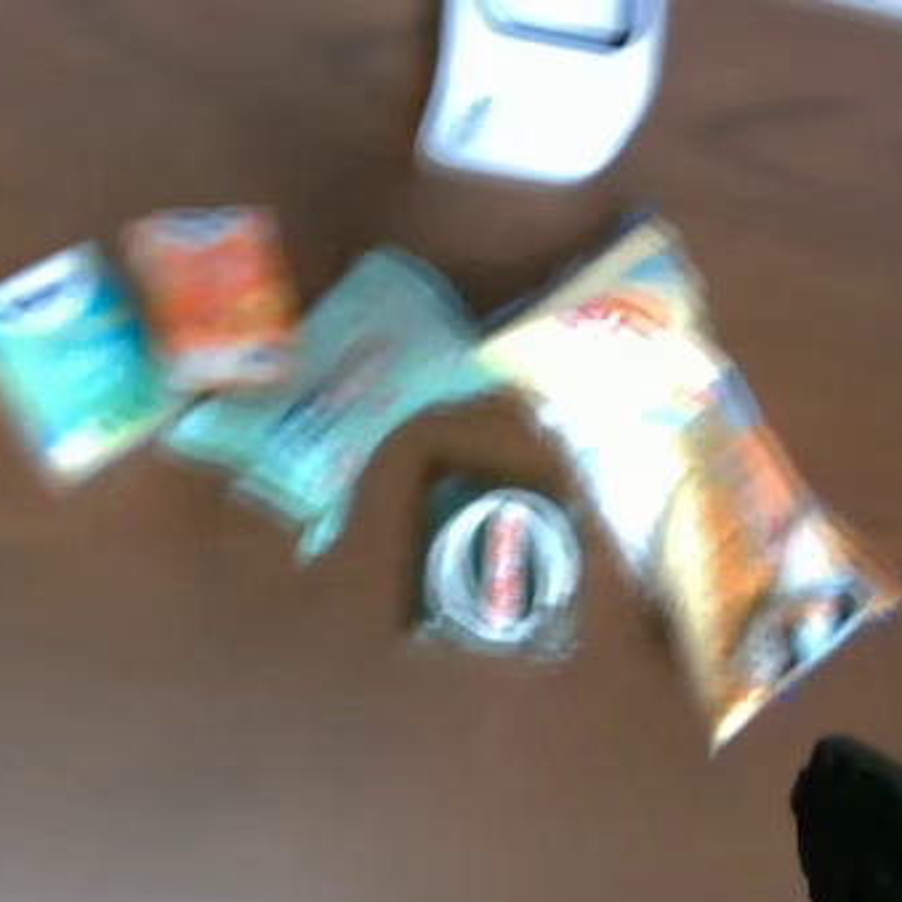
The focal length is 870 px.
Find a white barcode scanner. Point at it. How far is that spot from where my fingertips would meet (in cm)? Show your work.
Where the fingertips would meet: pixel (362, 786), depth ≈ 9.5 cm
White barcode scanner: pixel (552, 62), depth ≈ 35.2 cm
Ahead = object depth - fingertip depth = 35.2 - 9.5 = 25.7 cm
Right of the fingertips ≈ 7.5 cm
Down from the fingertips ≈ -20.5 cm
Total distance = √(ahead² + right² + down²) = √(25.7² + 7.5² + (-20.5)²) = 33.7 cm
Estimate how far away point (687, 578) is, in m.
0.34
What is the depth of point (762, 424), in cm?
41.1
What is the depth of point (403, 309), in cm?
34.3
